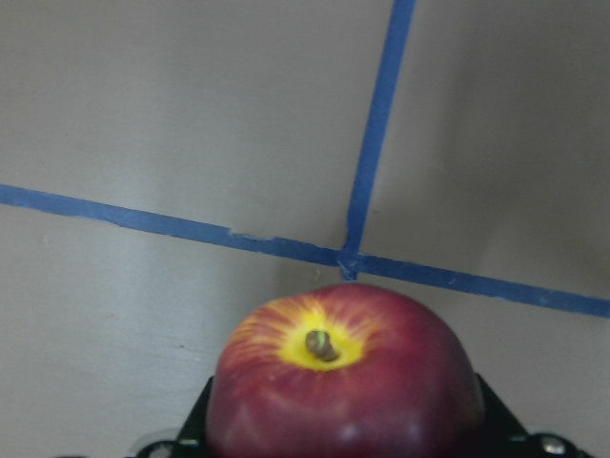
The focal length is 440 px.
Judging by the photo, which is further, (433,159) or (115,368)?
(115,368)

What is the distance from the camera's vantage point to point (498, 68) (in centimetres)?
20.7

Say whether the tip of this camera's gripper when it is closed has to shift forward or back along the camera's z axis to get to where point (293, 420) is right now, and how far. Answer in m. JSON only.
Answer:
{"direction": "back", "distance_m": 0.046}

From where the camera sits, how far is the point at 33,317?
23.5 centimetres

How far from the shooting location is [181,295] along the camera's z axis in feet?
0.758

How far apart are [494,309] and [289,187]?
123mm

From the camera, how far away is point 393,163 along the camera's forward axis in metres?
0.216

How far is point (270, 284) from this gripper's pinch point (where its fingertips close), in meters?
0.081

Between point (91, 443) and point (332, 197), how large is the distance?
194 mm

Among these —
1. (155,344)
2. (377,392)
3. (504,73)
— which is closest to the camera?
(377,392)

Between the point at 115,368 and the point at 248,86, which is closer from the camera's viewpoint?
the point at 248,86

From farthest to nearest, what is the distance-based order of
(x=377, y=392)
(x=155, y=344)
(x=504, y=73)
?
(x=155, y=344) → (x=504, y=73) → (x=377, y=392)

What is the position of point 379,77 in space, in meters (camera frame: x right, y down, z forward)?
(0.034, -0.072, 0.208)

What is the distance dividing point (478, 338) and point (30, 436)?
0.255 meters

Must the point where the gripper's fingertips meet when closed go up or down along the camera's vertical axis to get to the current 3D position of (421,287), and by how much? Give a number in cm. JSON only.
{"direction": "up", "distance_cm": 2.8}

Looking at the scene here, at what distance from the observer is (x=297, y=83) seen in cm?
20.9

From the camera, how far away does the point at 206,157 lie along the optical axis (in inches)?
8.54

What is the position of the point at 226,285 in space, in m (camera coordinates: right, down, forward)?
(-0.042, 0.029, 0.230)

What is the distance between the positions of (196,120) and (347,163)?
76mm

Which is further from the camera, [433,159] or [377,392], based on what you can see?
[433,159]

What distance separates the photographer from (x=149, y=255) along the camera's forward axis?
227 mm

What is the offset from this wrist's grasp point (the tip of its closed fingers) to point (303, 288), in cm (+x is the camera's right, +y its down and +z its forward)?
(-1.5, -2.7, 6.9)

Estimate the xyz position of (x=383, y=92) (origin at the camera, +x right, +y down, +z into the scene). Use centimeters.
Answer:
(3.6, -6.6, 21.0)

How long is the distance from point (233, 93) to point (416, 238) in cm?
11.4

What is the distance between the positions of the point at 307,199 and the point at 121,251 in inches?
3.90

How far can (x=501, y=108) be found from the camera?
210 mm

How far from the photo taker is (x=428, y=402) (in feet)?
0.407
